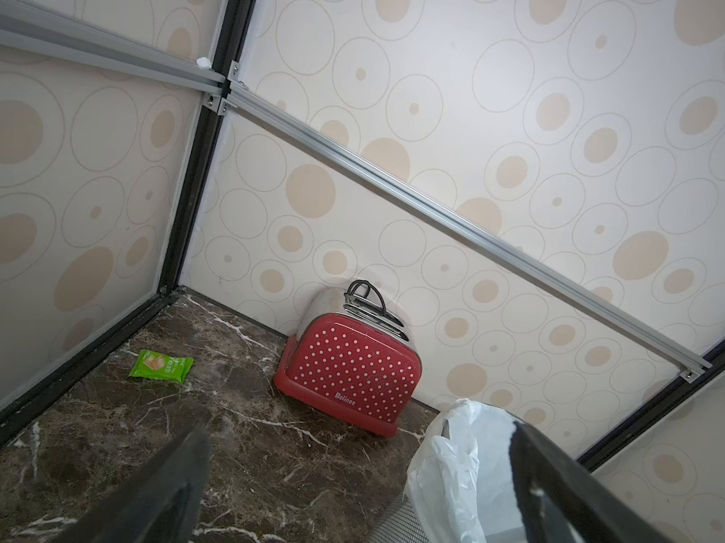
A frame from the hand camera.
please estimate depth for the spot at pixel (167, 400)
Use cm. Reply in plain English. From the lens, the spot at pixel (167, 400) is about 48.0 centimeters away.
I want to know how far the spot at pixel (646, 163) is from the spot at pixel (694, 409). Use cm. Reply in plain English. The straight-line distance between the spot at pixel (646, 163) and the spot at pixel (694, 409) is 57.8 centimeters.
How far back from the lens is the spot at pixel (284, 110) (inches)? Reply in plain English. Seen from the camera, the spot at pixel (284, 110) lies at a depth of 22.7 inches.
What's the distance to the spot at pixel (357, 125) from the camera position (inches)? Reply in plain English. Measured from the camera, the spot at pixel (357, 125) is 22.9 inches away.
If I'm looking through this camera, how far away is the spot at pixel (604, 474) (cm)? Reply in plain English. Relative to the camera, the spot at pixel (604, 474) sits at a depth of 83.1 centimeters.
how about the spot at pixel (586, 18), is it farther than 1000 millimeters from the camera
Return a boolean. false
